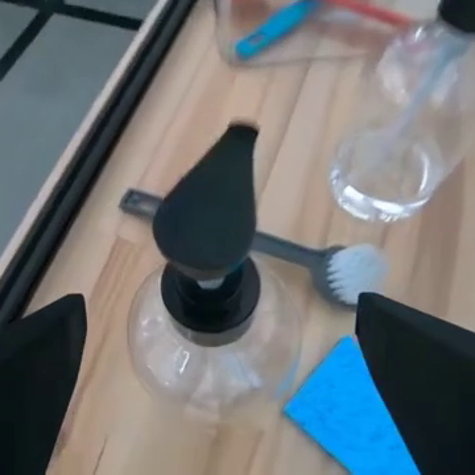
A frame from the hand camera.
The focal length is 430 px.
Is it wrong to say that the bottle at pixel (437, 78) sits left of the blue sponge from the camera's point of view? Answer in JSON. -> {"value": "yes"}
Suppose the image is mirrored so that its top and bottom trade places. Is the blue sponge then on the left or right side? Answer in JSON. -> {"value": "right"}
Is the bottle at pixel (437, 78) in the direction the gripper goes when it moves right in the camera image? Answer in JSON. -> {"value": "yes"}
